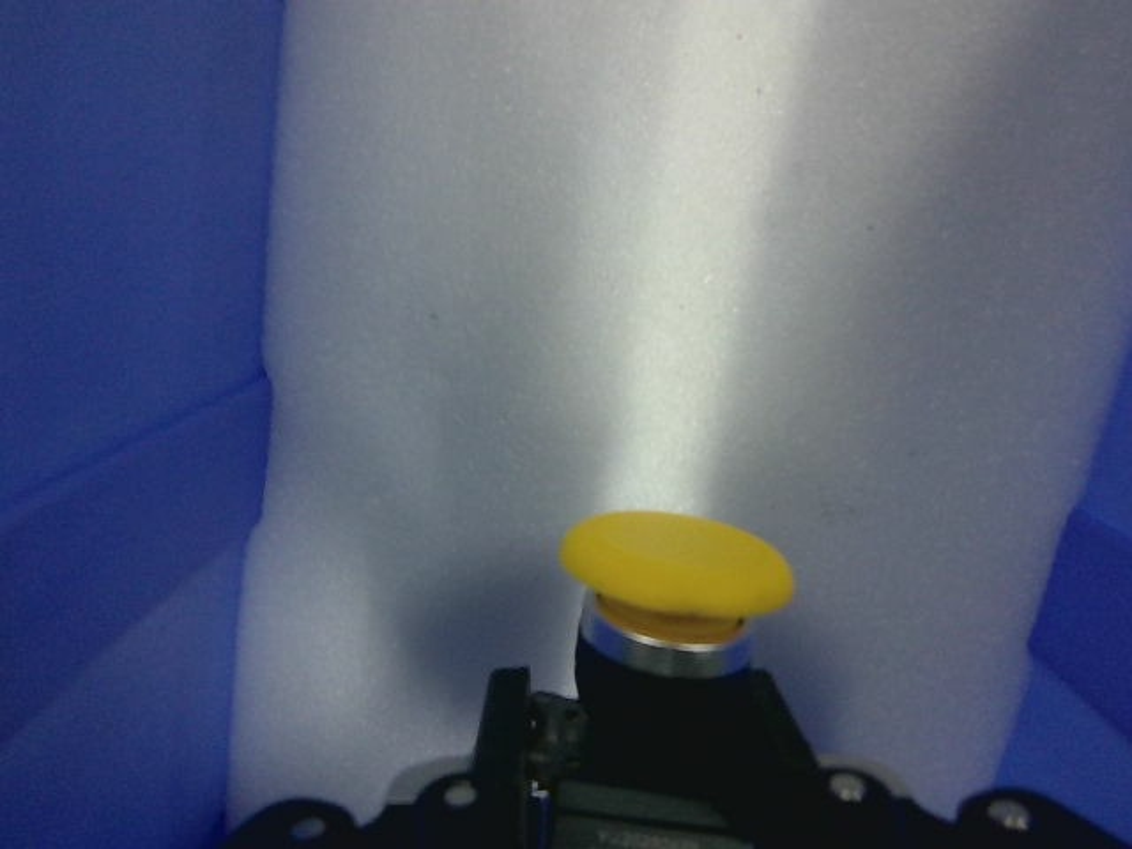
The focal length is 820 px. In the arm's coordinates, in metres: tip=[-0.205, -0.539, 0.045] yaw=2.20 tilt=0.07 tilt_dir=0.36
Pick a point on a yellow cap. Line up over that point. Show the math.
Yellow cap: pixel (676, 565)
Where the gripper would land: (630, 720)
Gap right in the image ~ 0.009 m
Gap up in the image ~ 0.032 m
Image right, in the arm's axes = (cos(yaw), sin(yaw)) = (cos(2.20), sin(2.20)) = (-0.589, 0.808)
Image up, in the arm's axes = (-sin(yaw), cos(yaw)) = (-0.808, -0.589)
Move = gap right * image right + gap up * image up = 0.009 * (-0.589, 0.808) + 0.032 * (-0.808, -0.589) = (-0.031, -0.012) m
Goal = tip + move = (-0.205, -0.539) + (-0.031, -0.012) = (-0.236, -0.551) m
Length of the move = sqrt((-0.031)**2 + (-0.012)**2) = 0.033 m
Lined up to begin with (within 0.02 m)? 0.033 >= 0.02, so no
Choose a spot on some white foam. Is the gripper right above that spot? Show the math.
White foam: pixel (529, 266)
Where the gripper would land: (630, 720)
Gap right in the image ~ -0.018 m
Gap up in the image ~ 0.087 m
Image right, in the arm's axes = (cos(yaw), sin(yaw)) = (cos(2.20), sin(2.20)) = (-0.589, 0.808)
Image up, in the arm's axes = (-sin(yaw), cos(yaw)) = (-0.808, -0.589)
Move = gap right * image right + gap up * image up = -0.018 * (-0.589, 0.808) + 0.087 * (-0.808, -0.589) = (-0.060, -0.066) m
Goal = tip + move = (-0.205, -0.539) + (-0.060, -0.066) = (-0.265, -0.605) m
Length of the move = sqrt((-0.060)**2 + (-0.066)**2) = 0.089 m
Lined up (within 0.02 m)? 0.089 >= 0.02, so no
